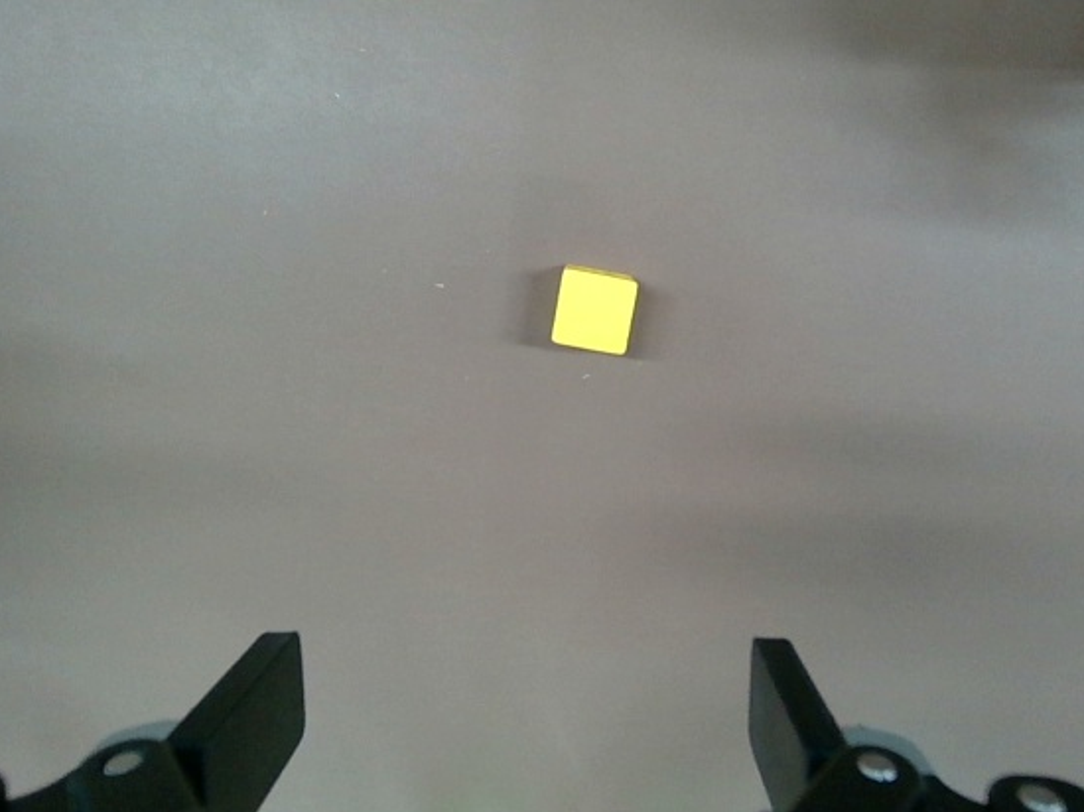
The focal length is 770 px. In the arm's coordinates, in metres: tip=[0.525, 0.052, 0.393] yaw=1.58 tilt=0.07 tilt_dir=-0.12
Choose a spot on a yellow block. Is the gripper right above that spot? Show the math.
Yellow block: pixel (594, 298)
Where the gripper would land: (568, 362)
Offset right in the image ~ 0.018 m
Offset up in the image ~ 0.050 m
Image right, in the arm's axes = (cos(yaw), sin(yaw)) = (cos(1.58), sin(1.58)) = (-0.009, 1.000)
Image up, in the arm's axes = (-sin(yaw), cos(yaw)) = (-1.000, -0.009)
Move = offset right * image right + offset up * image up = 0.018 * (-0.009, 1.000) + 0.050 * (-1.000, -0.009) = (-0.050, 0.018) m
New position = tip + move = (0.525, 0.052) + (-0.050, 0.018) = (0.475, 0.070) m
Distance to move = sqrt((-0.050)**2 + 0.018**2) = 0.053 m
Lined up (within 0.02 m)? 0.053 >= 0.02, so no
